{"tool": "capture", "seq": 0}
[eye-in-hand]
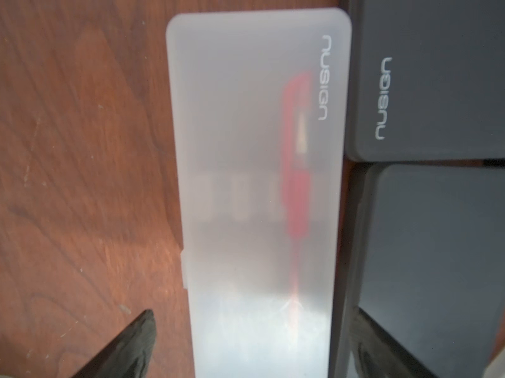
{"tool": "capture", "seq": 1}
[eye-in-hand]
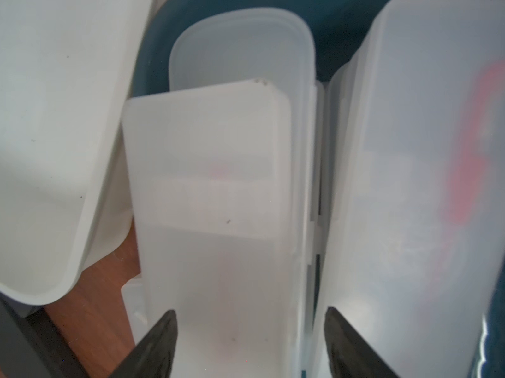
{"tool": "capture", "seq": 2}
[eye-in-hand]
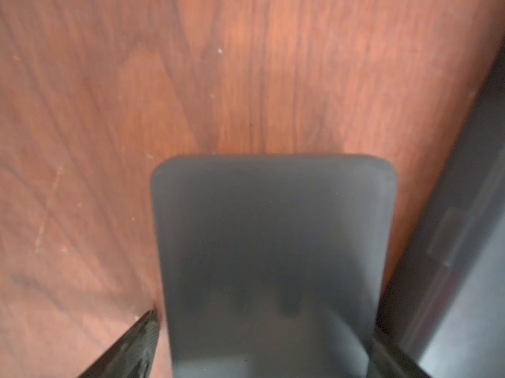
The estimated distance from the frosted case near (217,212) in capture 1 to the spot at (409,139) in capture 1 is 3.6 inches.
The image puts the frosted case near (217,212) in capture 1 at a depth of 3.6 inches.
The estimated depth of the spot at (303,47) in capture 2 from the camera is 2.9 inches.
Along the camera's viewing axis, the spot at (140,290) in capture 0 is 4.9 inches out.
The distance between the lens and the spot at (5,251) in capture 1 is 6.9 inches.
